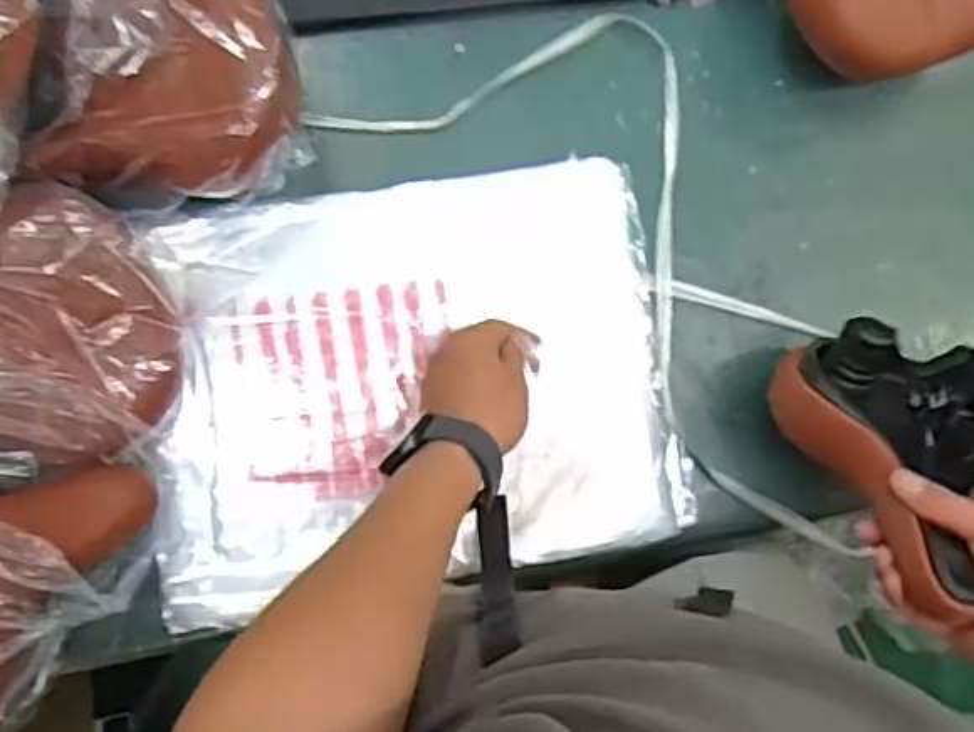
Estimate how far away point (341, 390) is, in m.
0.693
